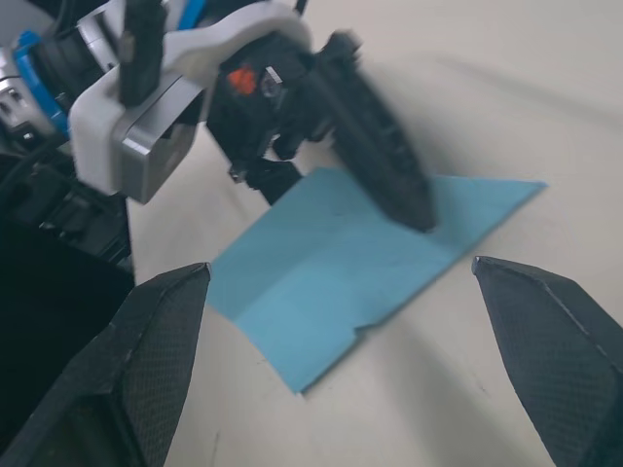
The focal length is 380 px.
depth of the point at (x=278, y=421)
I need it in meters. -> It's about 0.174m away.
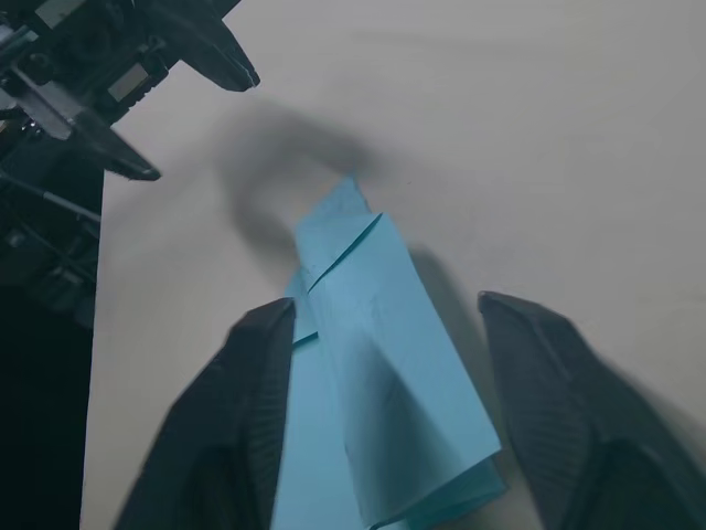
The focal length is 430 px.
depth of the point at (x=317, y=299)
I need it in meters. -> It's about 0.126m away.
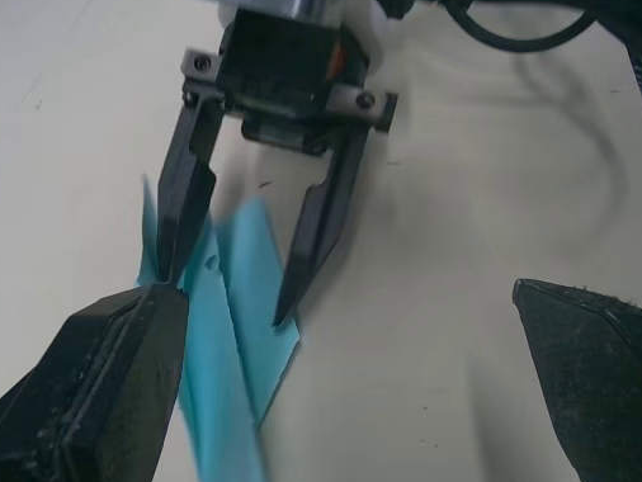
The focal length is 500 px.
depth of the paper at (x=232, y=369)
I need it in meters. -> It's about 0.179m away.
